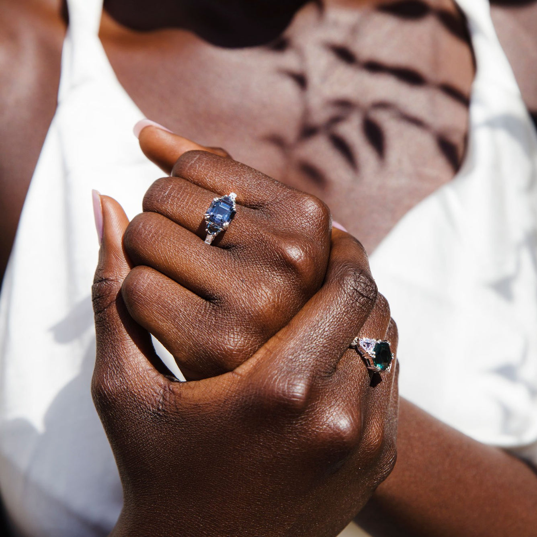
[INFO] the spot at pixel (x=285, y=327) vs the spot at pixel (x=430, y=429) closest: spot at pixel (x=285, y=327)
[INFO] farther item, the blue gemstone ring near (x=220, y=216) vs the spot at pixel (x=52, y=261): spot at pixel (x=52, y=261)
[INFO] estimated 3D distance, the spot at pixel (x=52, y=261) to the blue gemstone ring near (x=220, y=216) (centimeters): 11
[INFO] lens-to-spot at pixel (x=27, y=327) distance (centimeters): 28
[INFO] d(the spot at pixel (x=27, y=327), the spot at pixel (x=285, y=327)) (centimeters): 12
